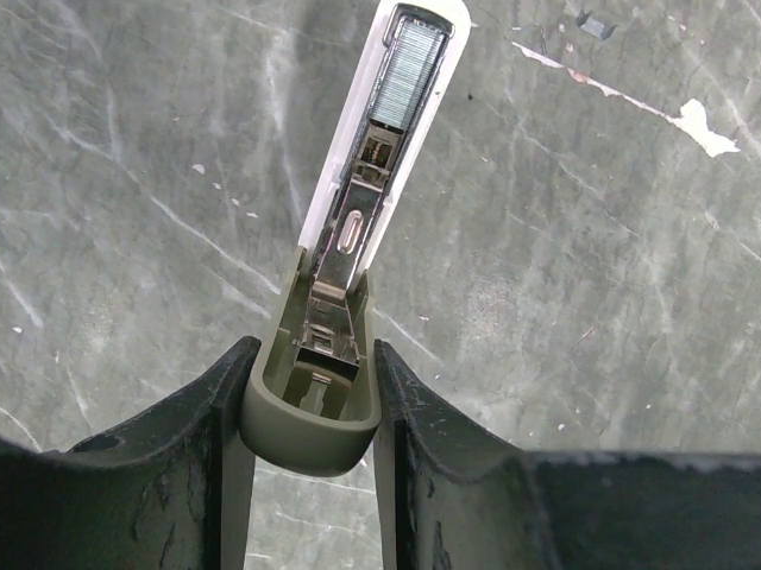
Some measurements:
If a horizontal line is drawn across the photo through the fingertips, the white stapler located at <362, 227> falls above it.
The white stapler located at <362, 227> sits 4.2 cm from the gripper's fingertips.
